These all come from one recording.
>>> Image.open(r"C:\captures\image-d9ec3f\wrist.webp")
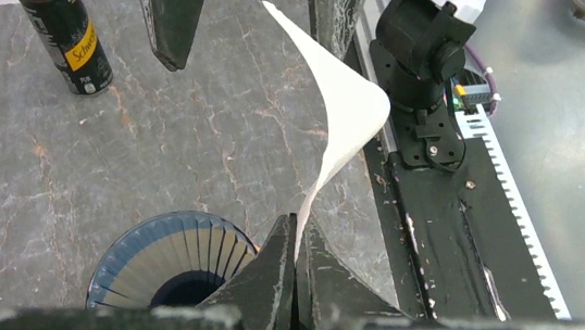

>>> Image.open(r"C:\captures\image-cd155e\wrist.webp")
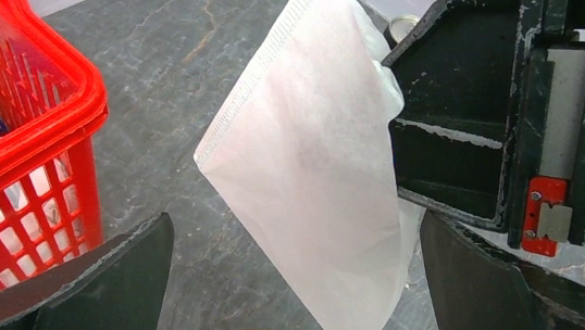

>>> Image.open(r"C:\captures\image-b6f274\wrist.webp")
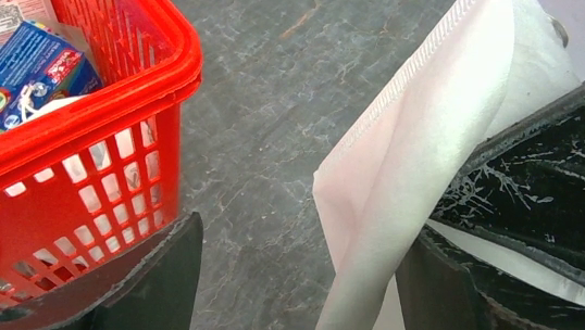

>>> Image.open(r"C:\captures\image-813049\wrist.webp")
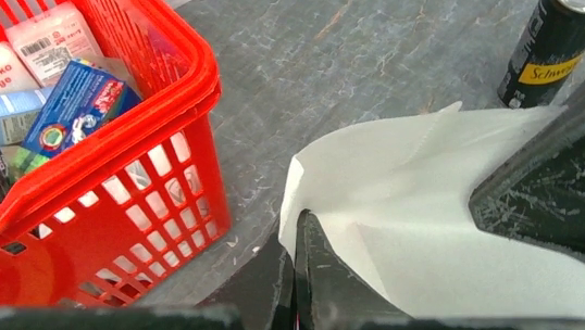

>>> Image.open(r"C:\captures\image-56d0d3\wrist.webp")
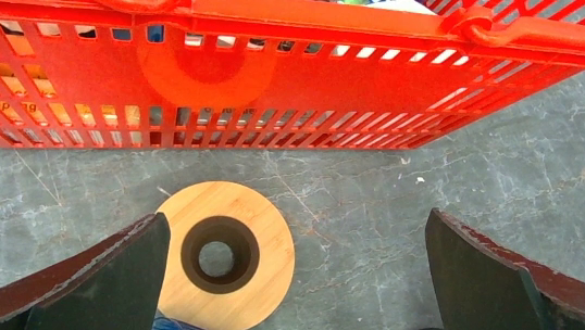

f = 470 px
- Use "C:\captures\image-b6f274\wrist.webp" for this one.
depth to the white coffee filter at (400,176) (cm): 11
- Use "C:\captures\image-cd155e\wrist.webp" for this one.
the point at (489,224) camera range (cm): 13
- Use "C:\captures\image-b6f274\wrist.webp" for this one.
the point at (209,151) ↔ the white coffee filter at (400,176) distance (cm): 40
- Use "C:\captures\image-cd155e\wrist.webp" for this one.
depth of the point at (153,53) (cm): 60
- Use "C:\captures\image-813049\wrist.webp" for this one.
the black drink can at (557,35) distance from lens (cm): 40
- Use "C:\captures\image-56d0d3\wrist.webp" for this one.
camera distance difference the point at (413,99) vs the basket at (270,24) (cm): 13
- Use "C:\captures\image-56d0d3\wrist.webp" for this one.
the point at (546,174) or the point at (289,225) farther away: point at (546,174)
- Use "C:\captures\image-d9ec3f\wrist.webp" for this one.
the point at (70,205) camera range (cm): 50
